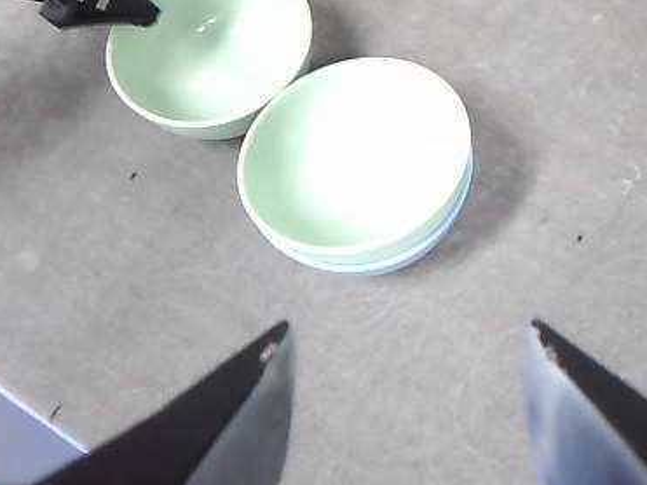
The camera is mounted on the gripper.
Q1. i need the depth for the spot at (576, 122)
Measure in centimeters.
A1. About 49.2 cm.

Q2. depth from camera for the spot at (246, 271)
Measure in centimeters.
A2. The depth is 50.5 cm.

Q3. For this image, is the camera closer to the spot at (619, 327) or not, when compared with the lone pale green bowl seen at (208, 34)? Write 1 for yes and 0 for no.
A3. 1

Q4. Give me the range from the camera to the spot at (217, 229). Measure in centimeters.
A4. Roughly 52.2 cm.

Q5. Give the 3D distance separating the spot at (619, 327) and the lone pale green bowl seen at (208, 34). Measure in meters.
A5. roughly 0.345 m

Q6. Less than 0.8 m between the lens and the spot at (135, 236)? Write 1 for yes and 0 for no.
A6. 1

